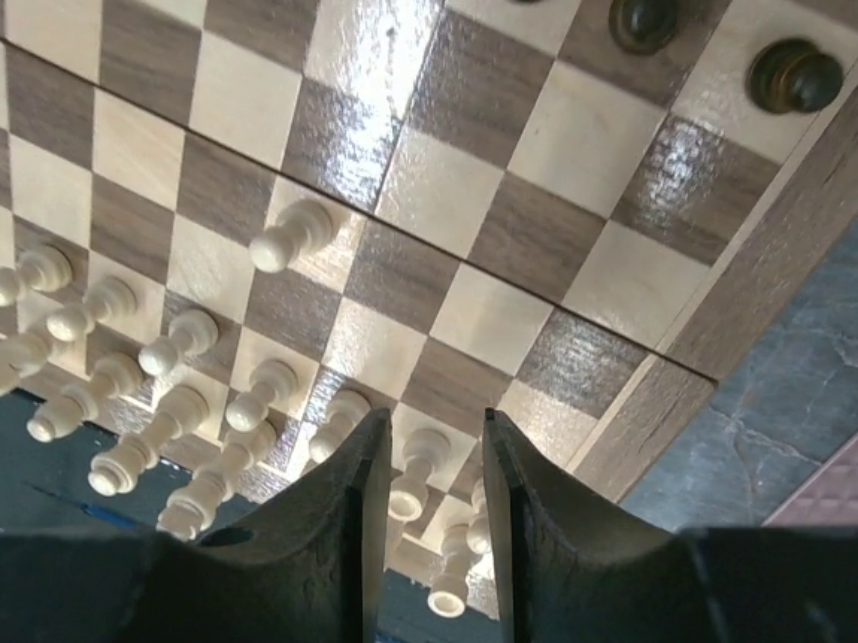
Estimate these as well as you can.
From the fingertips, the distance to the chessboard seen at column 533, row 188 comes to 6.8 cm.
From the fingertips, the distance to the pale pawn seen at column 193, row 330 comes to 10.2 cm.
